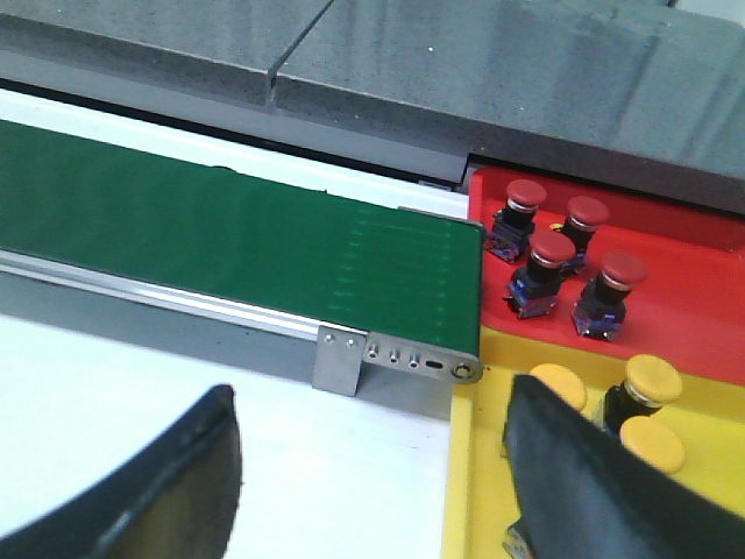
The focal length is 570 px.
Compared with the yellow domed button at [647, 437], which side edge of the frame is the red button at [524, 191] farther from, left or right? -> right
Knock the red button at [524, 191] into the yellow domed button at [647, 437]: which way does the yellow domed button at [647, 437] go on camera, right or left? -> right
